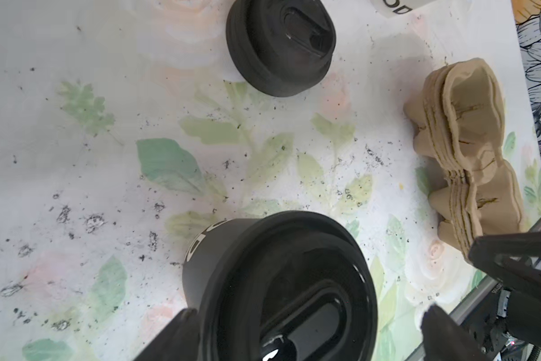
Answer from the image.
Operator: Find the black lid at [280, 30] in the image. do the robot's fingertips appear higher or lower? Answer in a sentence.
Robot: The robot's fingertips are lower in the image.
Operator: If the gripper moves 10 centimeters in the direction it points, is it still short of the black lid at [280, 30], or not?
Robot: Yes.
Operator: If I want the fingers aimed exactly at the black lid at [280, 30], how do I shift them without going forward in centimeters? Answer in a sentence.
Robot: You'd go 2.5 centimeters to the left and 6.4 centimeters up.
